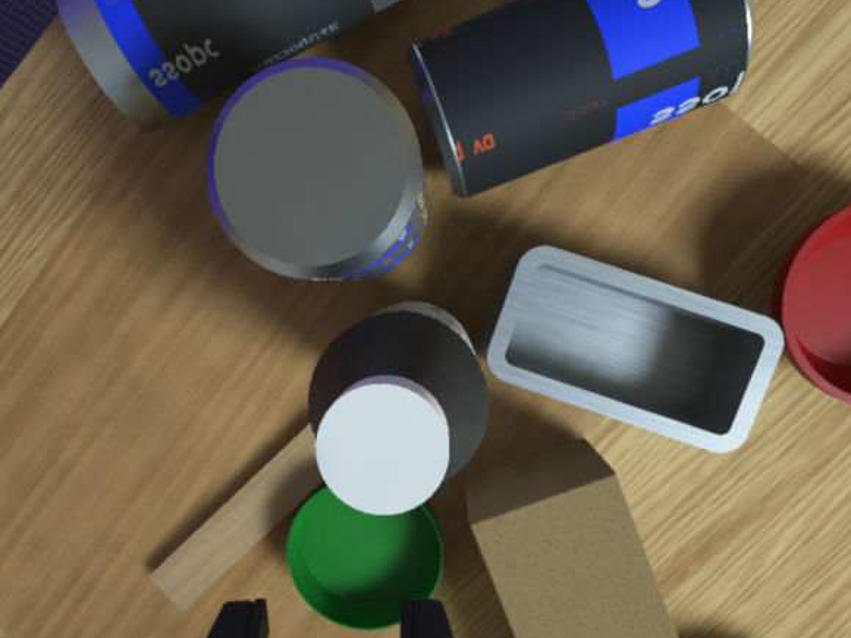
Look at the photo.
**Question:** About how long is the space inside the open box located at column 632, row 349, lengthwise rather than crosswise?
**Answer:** about 0.096 metres

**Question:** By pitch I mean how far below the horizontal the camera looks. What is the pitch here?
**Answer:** about 86°

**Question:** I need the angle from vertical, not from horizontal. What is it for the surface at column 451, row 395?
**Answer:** about 23°

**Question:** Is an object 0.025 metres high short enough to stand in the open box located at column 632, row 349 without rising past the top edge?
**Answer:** yep

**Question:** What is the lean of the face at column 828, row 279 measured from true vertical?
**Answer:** about 90°

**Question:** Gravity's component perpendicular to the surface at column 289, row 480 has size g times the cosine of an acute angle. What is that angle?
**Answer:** about 0°

